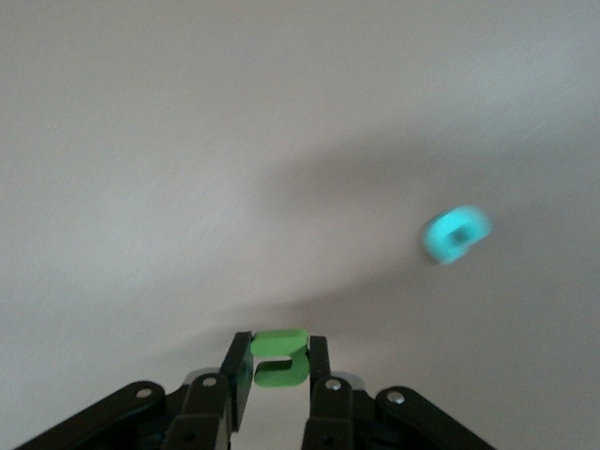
Give me the depth of pixel column 464, row 302. I need it in cm.
=> 18.6
Find out if the green letter at column 280, row 344 is farther than 30 centimeters from the camera
(Y/N)
=> N.
How far away from the viewer does pixel column 467, row 48 sit? I need it in cm.
=> 17.3
Compute the norm of the vector from pixel column 467, row 48 to the green letter at column 280, row 344. I need it in cm.
=> 16.3
